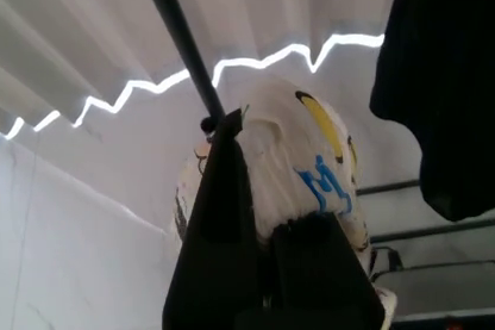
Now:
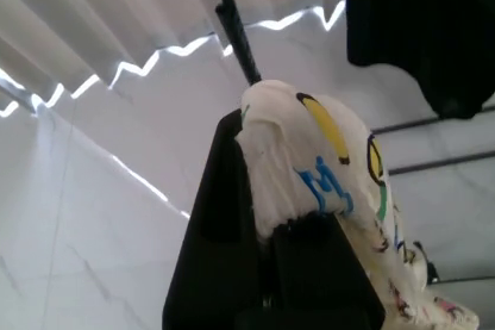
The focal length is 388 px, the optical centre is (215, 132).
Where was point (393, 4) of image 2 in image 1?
[399, 109]
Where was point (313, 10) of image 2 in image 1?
[298, 50]
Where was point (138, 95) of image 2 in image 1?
[108, 133]
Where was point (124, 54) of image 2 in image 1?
[91, 90]
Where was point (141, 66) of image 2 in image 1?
[111, 102]
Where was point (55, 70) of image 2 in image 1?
[12, 105]
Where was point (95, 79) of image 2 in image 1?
[58, 114]
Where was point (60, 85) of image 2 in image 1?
[19, 118]
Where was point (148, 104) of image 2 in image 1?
[117, 144]
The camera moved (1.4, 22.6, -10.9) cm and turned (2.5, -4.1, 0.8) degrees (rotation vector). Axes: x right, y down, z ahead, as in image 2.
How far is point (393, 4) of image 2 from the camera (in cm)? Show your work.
In image 1: (399, 109)
Lens distortion: small
With the camera's turn undone = (399, 109) rotated by (-2.5, 4.1, -0.8) degrees = (434, 123)
Parallax in y = 123 - 4 = 119 px
Pixels from centre = 123 - 132 = -9 px
Depth = (focal length * move down - pixels from centre * move ahead) / parallax = (388 * 22.6 - (-9) * (-10.9)) / 119 = (8768.8 - 98.1) / 119 = 8670.7 / 119 = 72.9 cm
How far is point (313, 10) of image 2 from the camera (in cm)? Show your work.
In image 1: (298, 50)
Lens distortion: small
With the camera's turn undone = (298, 50) rotated by (-2.5, 4.1, -0.8) degrees = (326, 65)
Parallax in y = 65 - 10 = 55 px
Pixels from centre = 65 - 132 = -67 px
Depth = (focal length * move down - pixels from centre * move ahead) / parallax = (388 * 22.6 - (-67) * (-10.9)) / 55 = (8768.8 - 730.3) / 55 = 8038.5 / 55 = 146.2 cm
